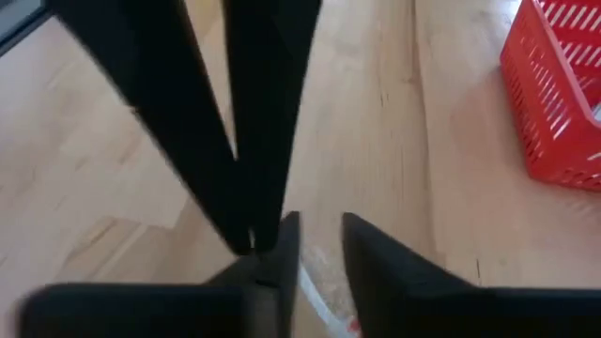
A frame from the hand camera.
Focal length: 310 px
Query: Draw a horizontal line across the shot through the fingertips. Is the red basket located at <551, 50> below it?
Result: No
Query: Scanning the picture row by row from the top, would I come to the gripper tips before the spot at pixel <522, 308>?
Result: Yes
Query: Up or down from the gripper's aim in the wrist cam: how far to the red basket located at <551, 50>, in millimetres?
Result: Up 59 millimeters
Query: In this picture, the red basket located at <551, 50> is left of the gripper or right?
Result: Right
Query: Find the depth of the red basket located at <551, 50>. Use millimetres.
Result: About 175 millimeters
